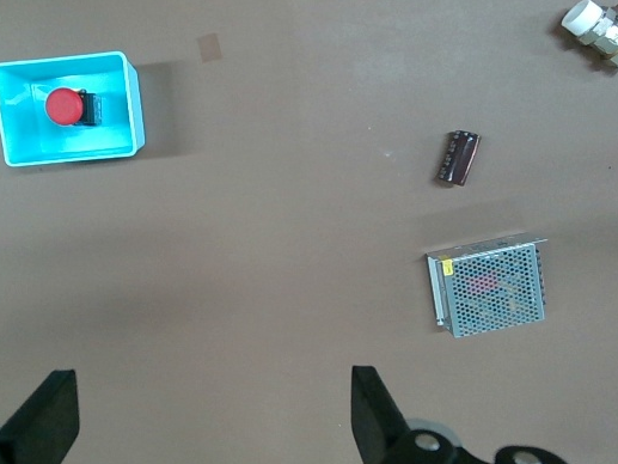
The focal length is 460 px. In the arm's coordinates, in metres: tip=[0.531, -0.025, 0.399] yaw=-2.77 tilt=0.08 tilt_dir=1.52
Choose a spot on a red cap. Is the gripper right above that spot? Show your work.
Red cap: pixel (63, 102)
Going straight down, the gripper lands at: (249, 200)
Error right in the image ≈ -0.186 m
Error up in the image ≈ 0.118 m
Image right, in the arm's axes = (cos(yaw), sin(yaw)) = (cos(-2.77), sin(-2.77)) = (-0.932, -0.363)
Image up, in the arm's axes = (-sin(yaw), cos(yaw)) = (0.363, -0.932)
Move = error right × image right + error up × image up = -0.186 × (-0.932, -0.363) + 0.118 × (0.363, -0.932) = (0.216, -0.042) m
New position = tip + move = (0.531, -0.025) + (0.216, -0.042) = (0.747, -0.067) m
Distance to move = √(0.216² + (-0.042)²) = 0.220 m
Lined up (within 0.02 m)? 0.220 ≥ 0.02, so no
